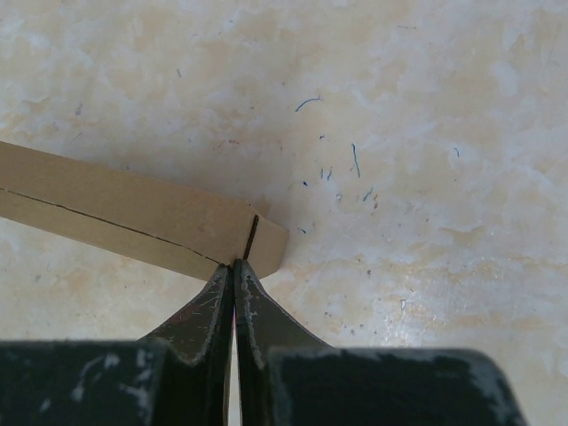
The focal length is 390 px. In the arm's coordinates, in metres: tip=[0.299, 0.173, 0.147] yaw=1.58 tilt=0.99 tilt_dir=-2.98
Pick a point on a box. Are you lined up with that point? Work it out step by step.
Box: pixel (183, 228)
Spot straight below the gripper: (271, 263)
Gap right in the image ≈ -0.020 m
Gap up in the image ≈ 0.015 m
Image right, in the arm's axes = (cos(yaw), sin(yaw)) = (cos(1.58), sin(1.58)) = (-0.009, 1.000)
Image up, in the arm's axes = (-sin(yaw), cos(yaw)) = (-1.000, -0.009)
Move = gap right × image right + gap up × image up = -0.020 × (-0.009, 1.000) + 0.015 × (-1.000, -0.009) = (-0.015, -0.020) m
Goal = tip + move = (0.299, 0.173) + (-0.015, -0.020) = (0.284, 0.153) m
Length of the move = √((-0.015)² + (-0.020)²) = 0.025 m
Lined up (within 0.02 m)? 0.025 ≥ 0.02, so no
